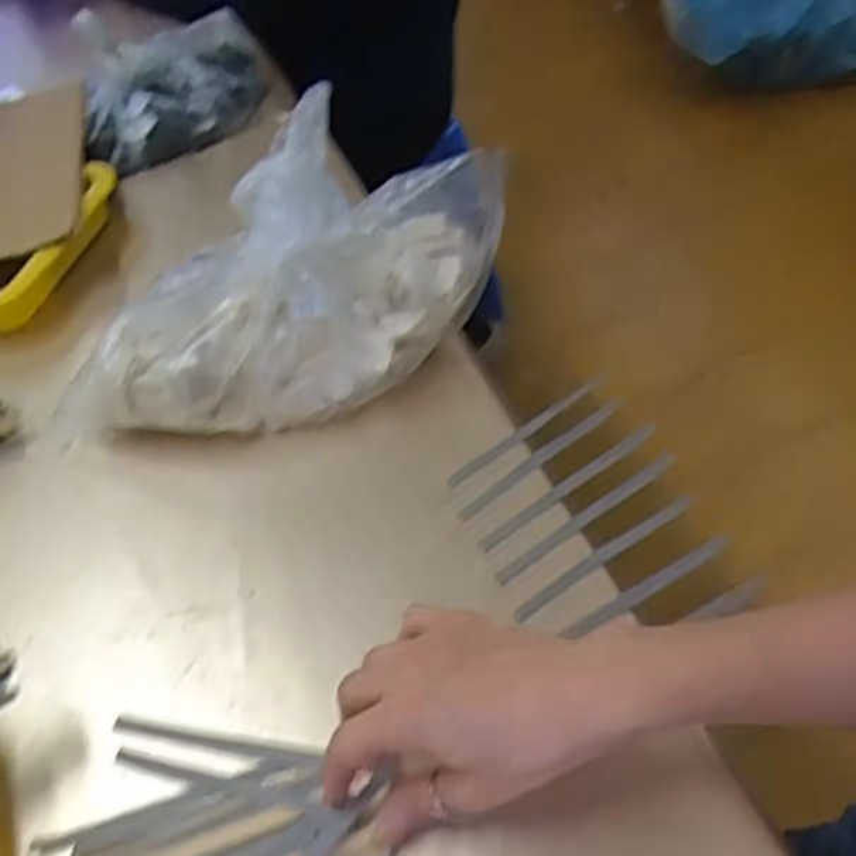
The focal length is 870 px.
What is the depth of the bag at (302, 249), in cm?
58.0
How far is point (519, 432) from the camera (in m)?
0.560
